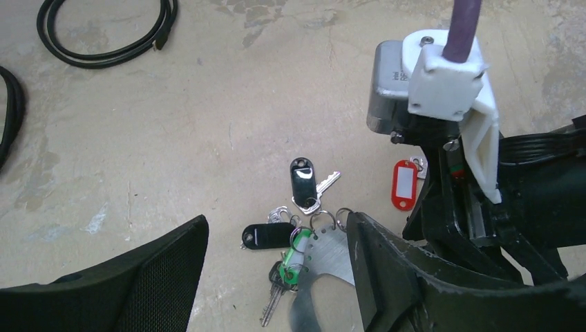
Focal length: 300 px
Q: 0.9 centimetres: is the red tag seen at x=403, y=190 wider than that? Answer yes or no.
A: yes
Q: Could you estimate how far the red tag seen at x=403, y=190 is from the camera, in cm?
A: 28.0 centimetres
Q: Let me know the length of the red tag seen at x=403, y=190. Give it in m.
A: 0.049 metres
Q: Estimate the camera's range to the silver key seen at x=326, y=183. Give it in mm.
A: 282 millimetres
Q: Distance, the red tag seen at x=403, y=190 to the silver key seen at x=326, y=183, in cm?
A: 7.3 centimetres
